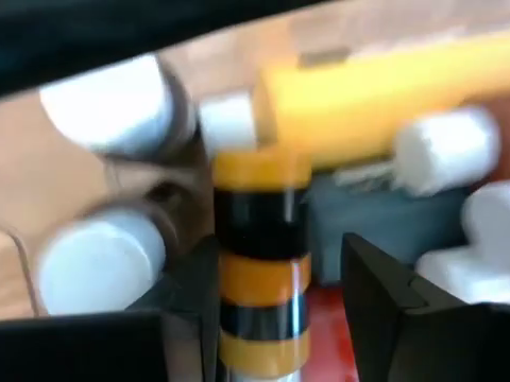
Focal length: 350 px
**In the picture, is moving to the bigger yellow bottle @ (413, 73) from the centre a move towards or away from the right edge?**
towards

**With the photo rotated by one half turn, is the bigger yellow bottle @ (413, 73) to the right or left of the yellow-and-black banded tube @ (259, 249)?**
left

